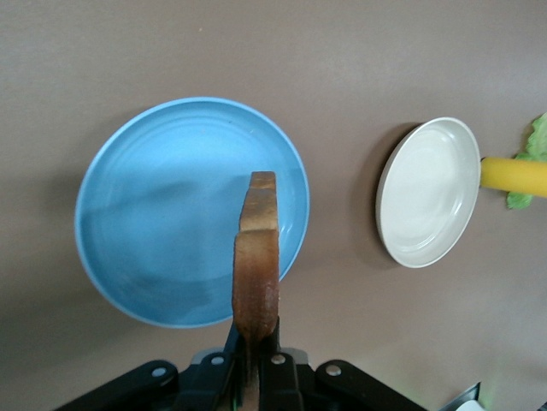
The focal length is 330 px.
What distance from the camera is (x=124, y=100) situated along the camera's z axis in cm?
25.0

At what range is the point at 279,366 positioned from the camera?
0.113m

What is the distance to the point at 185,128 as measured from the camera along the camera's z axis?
0.268 metres

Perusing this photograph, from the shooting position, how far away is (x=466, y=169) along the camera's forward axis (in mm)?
464

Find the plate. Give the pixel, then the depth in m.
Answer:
[154,215], 0.275 m

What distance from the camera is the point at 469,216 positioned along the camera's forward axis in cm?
48.2

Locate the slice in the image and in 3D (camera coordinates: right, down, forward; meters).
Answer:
[256, 257], at (-0.008, 0.020, 0.142)

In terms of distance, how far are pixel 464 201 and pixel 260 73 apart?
0.358 meters

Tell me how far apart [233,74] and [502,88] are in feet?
1.417

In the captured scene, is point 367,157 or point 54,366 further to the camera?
point 367,157

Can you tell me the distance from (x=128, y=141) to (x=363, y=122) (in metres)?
0.249

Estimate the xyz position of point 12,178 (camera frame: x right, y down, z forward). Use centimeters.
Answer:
(-18.2, -2.1, 22.7)

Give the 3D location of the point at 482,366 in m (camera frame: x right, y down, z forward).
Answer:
(0.435, 0.332, 0.692)

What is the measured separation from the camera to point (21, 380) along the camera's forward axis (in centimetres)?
26.0

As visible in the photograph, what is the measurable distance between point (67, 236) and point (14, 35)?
0.138 m

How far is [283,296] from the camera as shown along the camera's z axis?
0.373 meters

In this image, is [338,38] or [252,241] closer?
[252,241]

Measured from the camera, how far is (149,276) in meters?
0.284

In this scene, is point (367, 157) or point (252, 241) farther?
point (367, 157)
